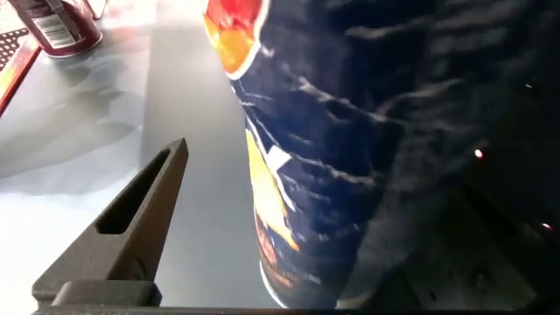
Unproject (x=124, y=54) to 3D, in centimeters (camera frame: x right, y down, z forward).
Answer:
(-18.8, -12.5, 34.8)

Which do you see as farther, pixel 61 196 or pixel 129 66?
pixel 129 66

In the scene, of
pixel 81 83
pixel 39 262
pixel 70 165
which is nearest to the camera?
pixel 39 262

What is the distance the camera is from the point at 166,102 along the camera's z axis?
284mm

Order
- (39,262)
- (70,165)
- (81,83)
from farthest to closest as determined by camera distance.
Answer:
(81,83), (70,165), (39,262)

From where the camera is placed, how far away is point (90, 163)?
0.786 ft

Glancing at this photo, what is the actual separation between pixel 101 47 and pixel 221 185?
0.944 ft

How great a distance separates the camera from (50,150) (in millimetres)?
252

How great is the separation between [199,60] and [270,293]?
0.263 meters

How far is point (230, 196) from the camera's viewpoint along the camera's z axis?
211mm

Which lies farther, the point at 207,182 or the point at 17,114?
the point at 17,114

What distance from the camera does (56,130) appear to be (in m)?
0.268

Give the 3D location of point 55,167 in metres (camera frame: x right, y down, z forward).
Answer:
(-0.186, 0.009, 0.238)

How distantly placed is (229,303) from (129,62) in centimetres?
30.0

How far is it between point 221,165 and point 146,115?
104mm

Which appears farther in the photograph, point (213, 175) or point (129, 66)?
point (129, 66)

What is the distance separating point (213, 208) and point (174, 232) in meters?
0.030

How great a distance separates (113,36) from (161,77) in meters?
0.139

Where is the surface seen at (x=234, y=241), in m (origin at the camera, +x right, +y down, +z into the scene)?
(-0.029, 0.056, 0.188)

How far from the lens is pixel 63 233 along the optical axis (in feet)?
0.651

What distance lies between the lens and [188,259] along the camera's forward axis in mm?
183

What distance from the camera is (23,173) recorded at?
0.772 feet

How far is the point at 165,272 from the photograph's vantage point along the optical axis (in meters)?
0.178
